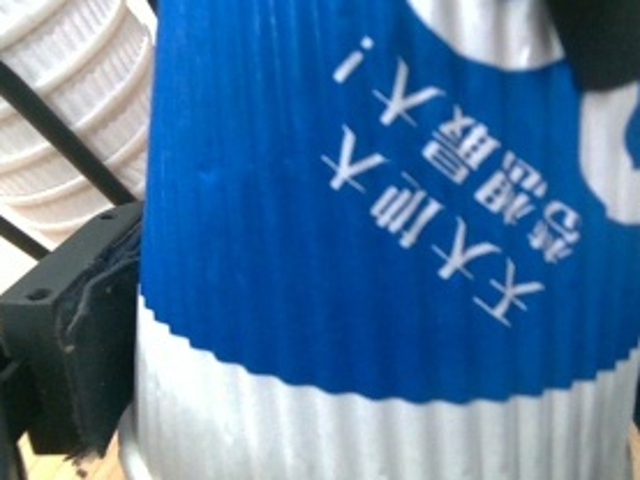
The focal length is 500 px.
distance camera to the spot at pixel (x=93, y=418) ... 7.4 centimeters.
the cup at (x=387, y=227) depth ... 4.8 centimeters.
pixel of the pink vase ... Pink vase not found.
the spot at pixel (x=243, y=211) range from camera ... 5.2 centimeters.
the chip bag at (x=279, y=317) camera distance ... No chip bag in this image.
